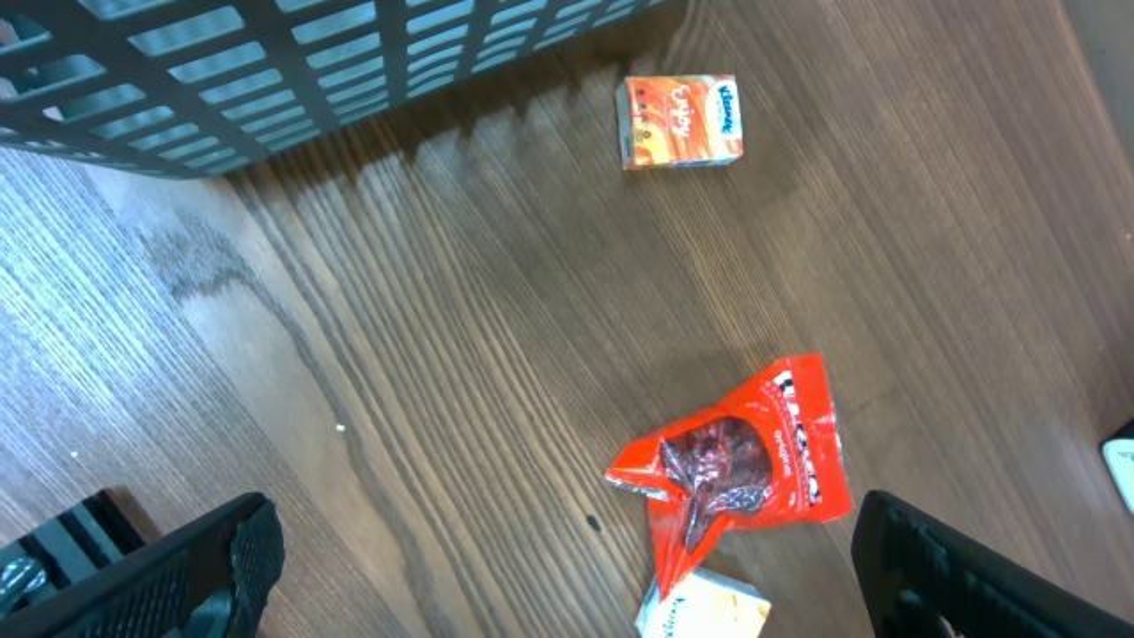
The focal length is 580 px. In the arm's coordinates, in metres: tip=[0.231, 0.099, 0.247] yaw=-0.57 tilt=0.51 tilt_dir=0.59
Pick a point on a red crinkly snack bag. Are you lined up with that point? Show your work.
Red crinkly snack bag: pixel (737, 468)
Where the gripper would land: (470, 376)
Gap right in the image ≈ 0.156 m
Gap up in the image ≈ -0.052 m
Image right, in the arm's axes = (cos(yaw), sin(yaw)) = (cos(-0.57), sin(-0.57)) = (0.842, -0.540)
Image up, in the arm's axes = (-sin(yaw), cos(yaw)) = (0.540, 0.842)
Move = gap right × image right + gap up × image up = 0.156 × (0.842, -0.540) + (-0.052) × (0.540, 0.842) = (0.103, -0.128) m
Target = tip + move = (0.231, 0.099) + (0.103, -0.128) = (0.334, -0.029) m
Distance to move = √(0.103² + (-0.128)²) = 0.164 m
Lined up (within 0.02 m)? 0.164 ≥ 0.02, so no
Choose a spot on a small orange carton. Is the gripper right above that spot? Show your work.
Small orange carton: pixel (679, 108)
Where the gripper would land: (470, 376)
Gap right in the image ≈ 0.121 m
Gap up in the image ≈ 0.165 m
Image right, in the arm's axes = (cos(yaw), sin(yaw)) = (cos(-0.57), sin(-0.57)) = (0.842, -0.540)
Image up, in the arm's axes = (-sin(yaw), cos(yaw)) = (0.540, 0.842)
Move = gap right × image right + gap up × image up = 0.121 × (0.842, -0.540) + 0.165 × (0.540, 0.842) = (0.191, 0.074) m
Target = tip + move = (0.231, 0.099) + (0.191, 0.074) = (0.422, 0.173) m
Distance to move = √(0.191² + 0.074²) = 0.205 m
Lined up (within 0.02 m)? 0.205 ≥ 0.02, so no
